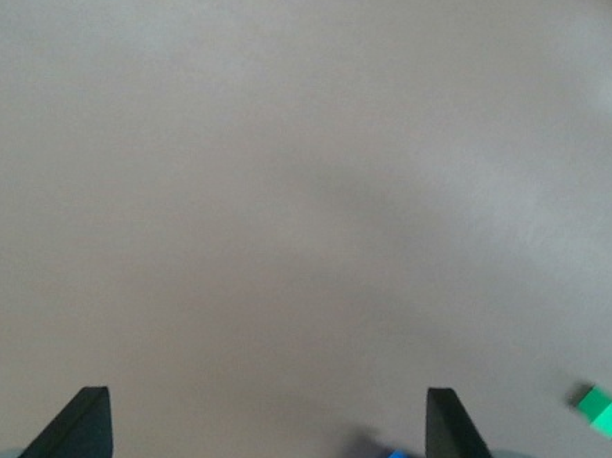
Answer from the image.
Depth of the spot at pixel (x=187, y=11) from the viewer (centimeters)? approximately 50.6 cm
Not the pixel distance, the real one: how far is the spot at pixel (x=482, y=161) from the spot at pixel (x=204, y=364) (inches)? approximately 14.7 in
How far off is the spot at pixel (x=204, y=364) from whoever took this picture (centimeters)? approximately 60.1 cm
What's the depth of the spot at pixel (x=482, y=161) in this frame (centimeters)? approximately 55.3 cm
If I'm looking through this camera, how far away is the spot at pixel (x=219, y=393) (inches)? approximately 24.0 in
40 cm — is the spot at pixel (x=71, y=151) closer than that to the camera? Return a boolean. false
